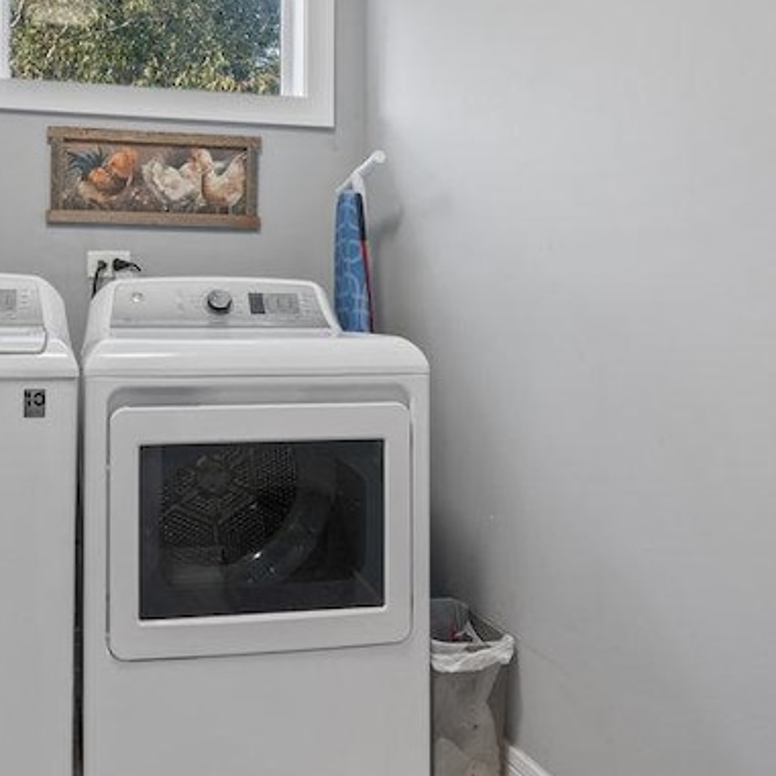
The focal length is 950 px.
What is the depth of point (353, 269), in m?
2.506
